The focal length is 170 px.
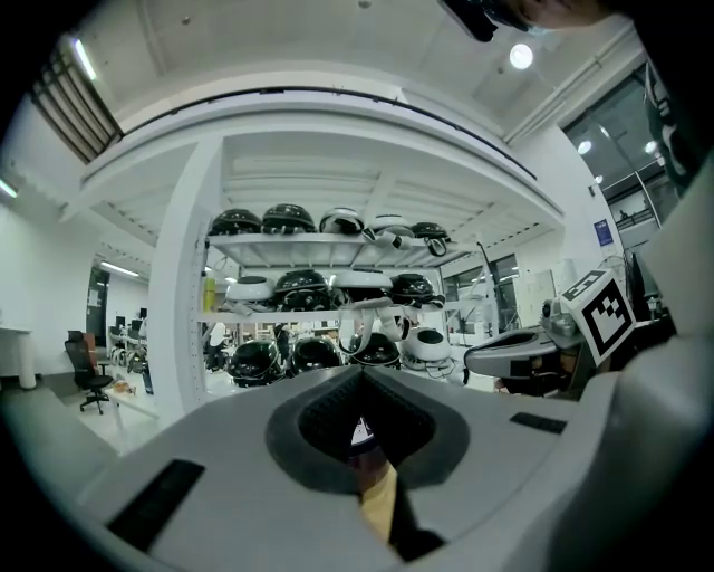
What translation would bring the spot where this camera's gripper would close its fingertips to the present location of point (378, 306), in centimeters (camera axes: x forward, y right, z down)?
(75.6, 9.4, 7.0)

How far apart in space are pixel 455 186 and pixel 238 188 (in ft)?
8.805

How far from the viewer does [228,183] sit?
1.469 metres

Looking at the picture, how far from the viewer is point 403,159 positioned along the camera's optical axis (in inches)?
47.96

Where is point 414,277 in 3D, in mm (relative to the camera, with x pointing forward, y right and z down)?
(1041, 352, -35)

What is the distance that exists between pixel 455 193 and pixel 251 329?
6132 millimetres

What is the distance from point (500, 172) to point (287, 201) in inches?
104.90

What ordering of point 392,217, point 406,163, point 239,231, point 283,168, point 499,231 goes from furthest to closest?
point 499,231 > point 283,168 > point 406,163 > point 392,217 > point 239,231

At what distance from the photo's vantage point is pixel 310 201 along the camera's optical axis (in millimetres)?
2036

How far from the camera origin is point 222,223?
74.3 centimetres

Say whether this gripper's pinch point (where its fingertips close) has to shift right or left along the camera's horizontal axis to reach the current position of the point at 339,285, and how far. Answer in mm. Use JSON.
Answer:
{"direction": "left", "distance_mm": 117}

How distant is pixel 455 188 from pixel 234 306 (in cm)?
261.3

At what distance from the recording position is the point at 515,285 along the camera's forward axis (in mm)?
3022

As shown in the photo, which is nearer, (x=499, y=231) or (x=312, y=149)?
(x=312, y=149)

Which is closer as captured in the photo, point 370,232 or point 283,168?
point 370,232

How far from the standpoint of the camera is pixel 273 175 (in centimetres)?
153.2

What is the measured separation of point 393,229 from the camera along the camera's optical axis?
95.1 centimetres

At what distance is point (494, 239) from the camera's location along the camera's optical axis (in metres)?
3.421

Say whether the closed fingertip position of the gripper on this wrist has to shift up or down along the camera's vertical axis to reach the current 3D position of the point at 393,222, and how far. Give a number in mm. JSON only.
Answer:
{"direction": "up", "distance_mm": 418}

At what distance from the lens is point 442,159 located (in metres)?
1.183

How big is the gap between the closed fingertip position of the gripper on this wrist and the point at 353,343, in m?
0.806

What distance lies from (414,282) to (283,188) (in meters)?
1.801

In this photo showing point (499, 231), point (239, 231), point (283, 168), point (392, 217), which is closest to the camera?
point (239, 231)

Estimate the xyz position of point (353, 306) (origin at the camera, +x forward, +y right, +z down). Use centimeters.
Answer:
(83.8, -3.0, 11.9)

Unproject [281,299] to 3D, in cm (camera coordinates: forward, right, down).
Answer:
(85.2, -41.3, 9.1)

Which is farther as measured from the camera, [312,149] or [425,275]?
[425,275]

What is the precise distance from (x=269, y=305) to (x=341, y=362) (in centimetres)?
55.5
